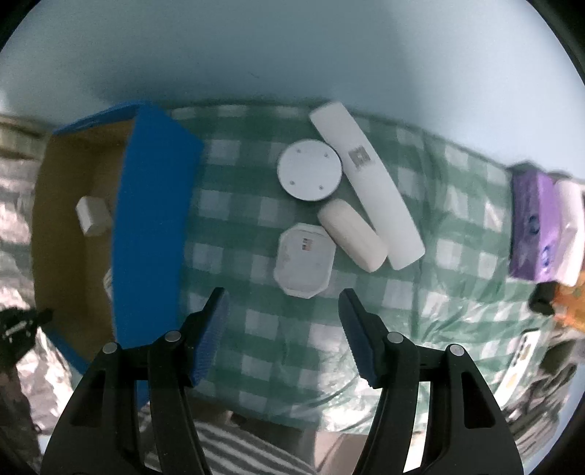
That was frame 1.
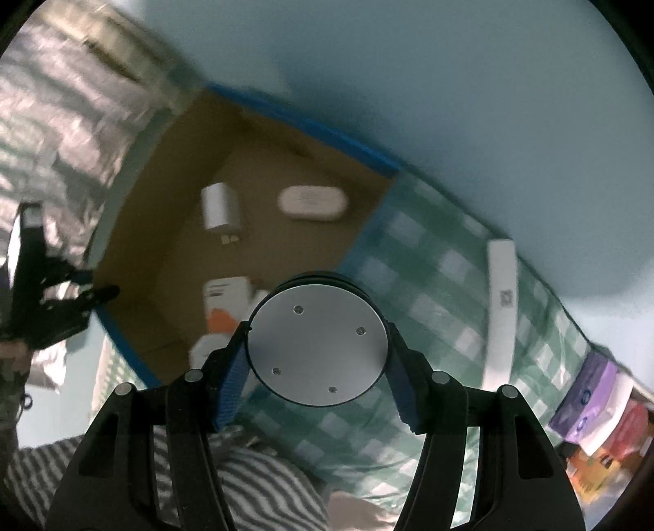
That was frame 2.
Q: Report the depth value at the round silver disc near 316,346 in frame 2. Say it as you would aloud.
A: One hundred three millimetres
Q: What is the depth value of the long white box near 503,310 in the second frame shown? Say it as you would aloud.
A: Two hundred thirty-four millimetres
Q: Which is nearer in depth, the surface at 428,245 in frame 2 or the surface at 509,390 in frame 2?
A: The surface at 509,390 in frame 2
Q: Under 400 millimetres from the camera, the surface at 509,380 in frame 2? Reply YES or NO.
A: YES
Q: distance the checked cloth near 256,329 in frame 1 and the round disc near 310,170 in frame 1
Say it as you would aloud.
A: One hundred seventy-three millimetres
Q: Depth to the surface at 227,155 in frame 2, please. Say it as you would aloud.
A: Three hundred eight millimetres
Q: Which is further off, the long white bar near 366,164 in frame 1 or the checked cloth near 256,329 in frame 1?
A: The checked cloth
